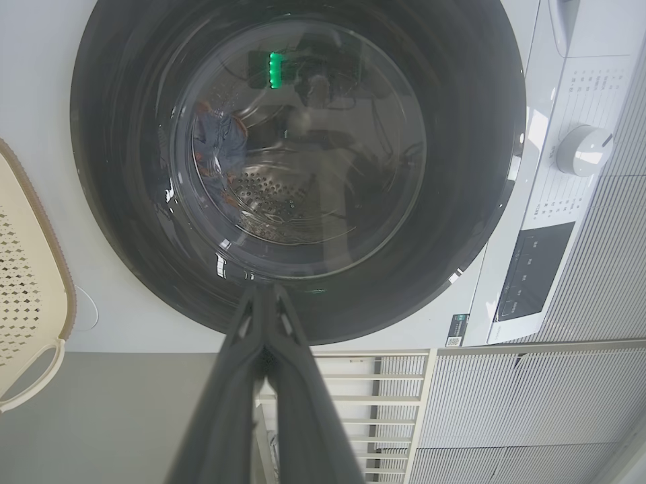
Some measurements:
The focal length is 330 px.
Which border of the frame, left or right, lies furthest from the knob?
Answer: Left.
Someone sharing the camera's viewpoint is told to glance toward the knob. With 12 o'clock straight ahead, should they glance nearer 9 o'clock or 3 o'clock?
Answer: 3 o'clock.
